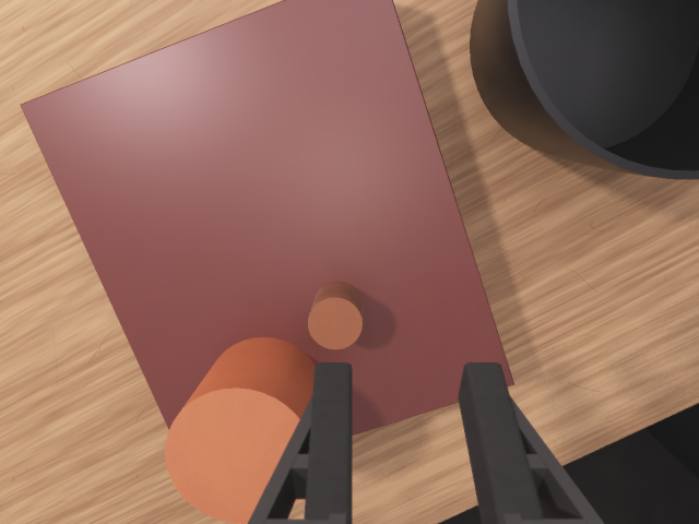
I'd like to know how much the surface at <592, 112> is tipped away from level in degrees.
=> 0 deg
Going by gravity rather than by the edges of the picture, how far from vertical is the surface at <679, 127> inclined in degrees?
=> 6 deg
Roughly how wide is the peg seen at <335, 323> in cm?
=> 2.0 cm
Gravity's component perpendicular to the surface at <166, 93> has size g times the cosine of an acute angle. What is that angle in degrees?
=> 0 deg
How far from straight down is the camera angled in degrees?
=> 11 deg
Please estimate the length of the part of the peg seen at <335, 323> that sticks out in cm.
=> 2.5 cm
